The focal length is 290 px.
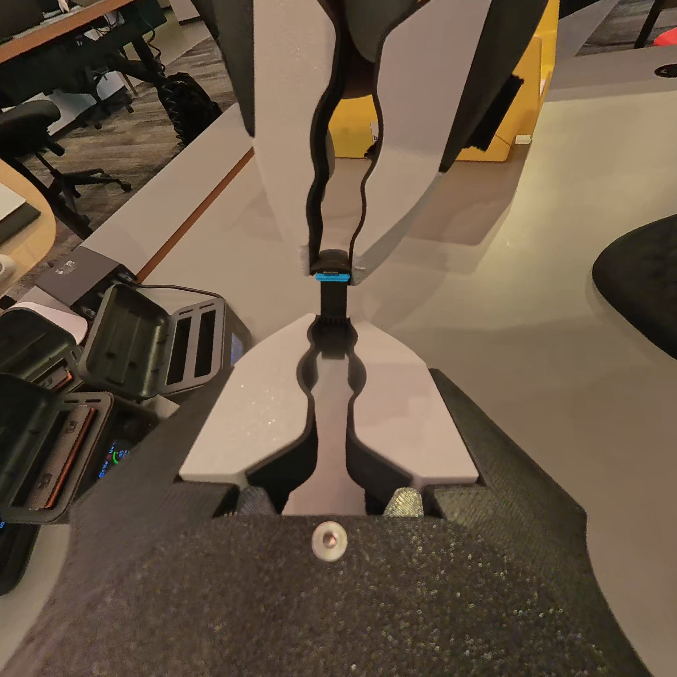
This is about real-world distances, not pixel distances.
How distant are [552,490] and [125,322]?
24.1 cm

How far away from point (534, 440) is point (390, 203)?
0.531 ft

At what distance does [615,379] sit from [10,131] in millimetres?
2786

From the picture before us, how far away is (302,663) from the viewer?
1.47 inches

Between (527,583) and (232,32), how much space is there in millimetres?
153

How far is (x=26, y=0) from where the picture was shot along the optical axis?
122.0 centimetres

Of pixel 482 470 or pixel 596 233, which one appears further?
pixel 596 233

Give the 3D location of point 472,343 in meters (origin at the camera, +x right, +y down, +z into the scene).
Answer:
(0.098, 0.003, 0.217)

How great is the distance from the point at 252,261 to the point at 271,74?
0.239 m

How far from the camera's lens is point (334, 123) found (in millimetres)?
359

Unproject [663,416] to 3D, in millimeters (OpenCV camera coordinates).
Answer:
(184, 44, 169)

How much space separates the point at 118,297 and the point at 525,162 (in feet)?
1.315

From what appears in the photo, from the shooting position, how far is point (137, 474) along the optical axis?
0.202 feet

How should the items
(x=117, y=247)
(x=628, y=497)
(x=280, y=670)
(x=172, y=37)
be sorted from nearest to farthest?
1. (x=280, y=670)
2. (x=628, y=497)
3. (x=117, y=247)
4. (x=172, y=37)

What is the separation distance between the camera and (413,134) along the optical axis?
0.095 metres

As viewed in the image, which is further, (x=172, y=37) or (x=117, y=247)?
(x=172, y=37)

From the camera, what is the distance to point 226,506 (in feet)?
0.195

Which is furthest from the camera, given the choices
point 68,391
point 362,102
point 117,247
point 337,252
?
point 117,247

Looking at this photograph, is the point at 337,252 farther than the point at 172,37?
No

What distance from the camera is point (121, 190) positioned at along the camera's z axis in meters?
2.184

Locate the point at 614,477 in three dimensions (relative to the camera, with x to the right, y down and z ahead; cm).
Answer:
(14.7, 7.4, 15.9)

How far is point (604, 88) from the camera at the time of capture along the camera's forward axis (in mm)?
357

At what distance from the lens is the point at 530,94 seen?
0.865ft
